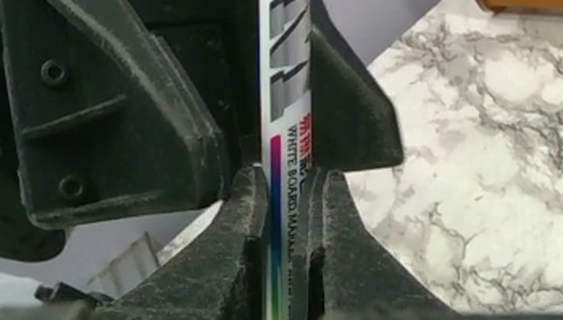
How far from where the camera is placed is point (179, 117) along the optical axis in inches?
5.05

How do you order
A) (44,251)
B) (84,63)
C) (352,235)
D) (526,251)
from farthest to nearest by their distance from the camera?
(526,251)
(44,251)
(84,63)
(352,235)

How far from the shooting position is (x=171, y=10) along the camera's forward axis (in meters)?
0.201

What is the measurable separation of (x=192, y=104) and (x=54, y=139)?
6.2 centimetres

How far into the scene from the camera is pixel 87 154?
0.178 metres

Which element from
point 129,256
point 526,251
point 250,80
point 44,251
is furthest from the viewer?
point 129,256

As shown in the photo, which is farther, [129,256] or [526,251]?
[129,256]

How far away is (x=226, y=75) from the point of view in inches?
8.13

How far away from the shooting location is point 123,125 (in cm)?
15.7

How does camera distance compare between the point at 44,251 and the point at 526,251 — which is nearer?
the point at 44,251

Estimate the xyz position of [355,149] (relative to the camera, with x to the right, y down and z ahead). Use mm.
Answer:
(16, -2, 149)

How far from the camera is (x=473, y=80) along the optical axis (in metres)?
0.613

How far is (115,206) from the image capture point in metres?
0.160

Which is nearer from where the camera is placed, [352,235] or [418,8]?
[352,235]

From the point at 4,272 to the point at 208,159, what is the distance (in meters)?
0.416

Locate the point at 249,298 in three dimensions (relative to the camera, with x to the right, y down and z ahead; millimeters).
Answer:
(-4, 16, 83)

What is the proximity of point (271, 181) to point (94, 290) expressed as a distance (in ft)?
2.220

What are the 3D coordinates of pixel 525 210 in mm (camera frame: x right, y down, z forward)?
(167, 35, 475)

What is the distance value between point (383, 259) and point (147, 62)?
2.74 inches

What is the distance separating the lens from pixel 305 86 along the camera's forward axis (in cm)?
13.6

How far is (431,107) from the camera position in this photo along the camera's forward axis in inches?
24.58

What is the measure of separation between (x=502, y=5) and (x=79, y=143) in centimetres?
55.6

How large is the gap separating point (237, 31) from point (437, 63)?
0.502 metres
